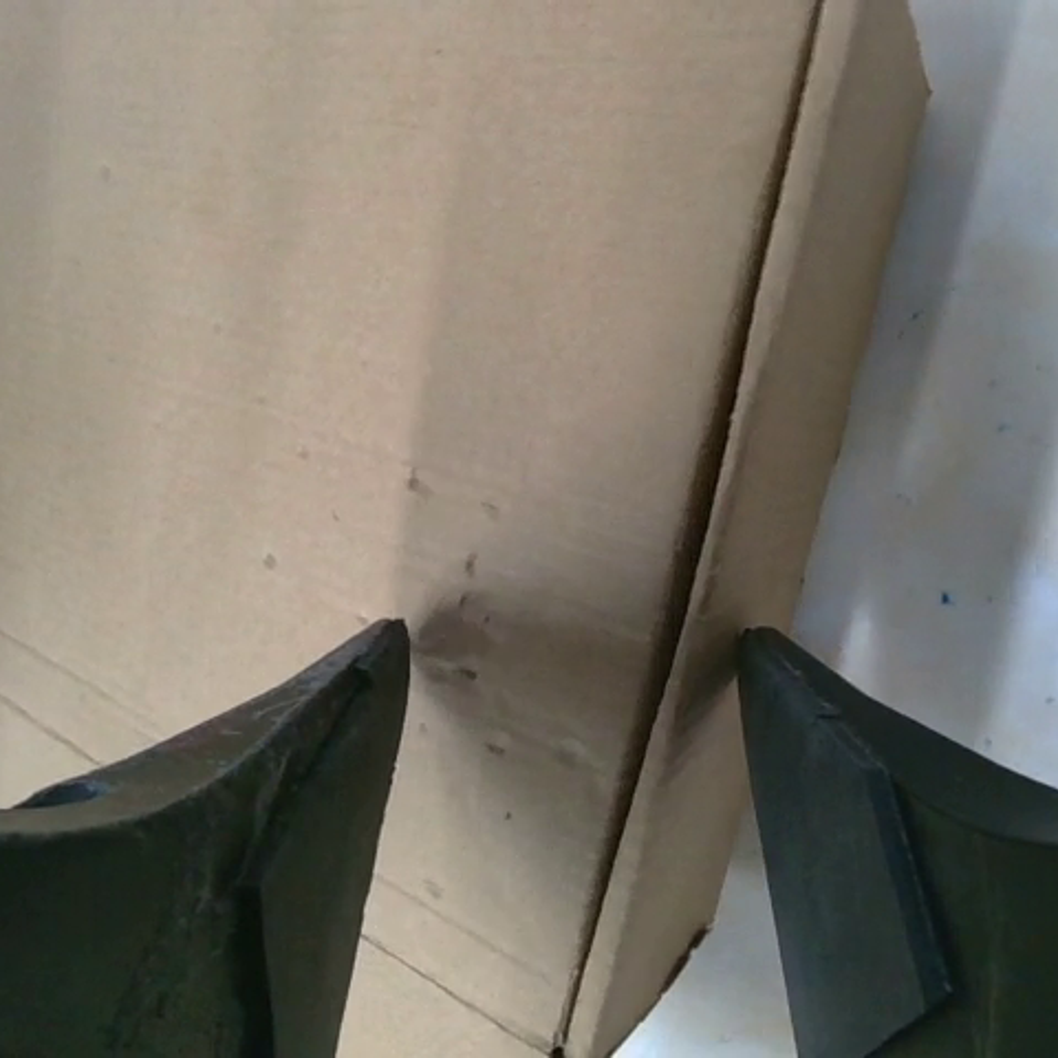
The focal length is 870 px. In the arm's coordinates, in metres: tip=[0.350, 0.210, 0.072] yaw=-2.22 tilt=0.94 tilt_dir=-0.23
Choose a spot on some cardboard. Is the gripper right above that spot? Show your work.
Cardboard: pixel (305, 320)
Going straight down, the gripper lands at: (564, 653)
Offset right in the picture ≈ -0.048 m
Offset up in the picture ≈ 0.059 m
Picture right, in the arm's axes = (cos(yaw), sin(yaw)) = (cos(-2.22), sin(-2.22)) = (-0.605, -0.797)
Picture up, in the arm's axes = (-sin(yaw), cos(yaw)) = (0.797, -0.605)
Move = offset right × picture right + offset up × picture up = -0.048 × (-0.605, -0.797) + 0.059 × (0.797, -0.605) = (0.076, 0.003) m
New position = tip + move = (0.350, 0.210) + (0.076, 0.003) = (0.426, 0.213) m
Length of the move = √(0.076² + 0.003²) = 0.076 m
Lined up (within 0.02 m)? 0.076 ≥ 0.02, so no
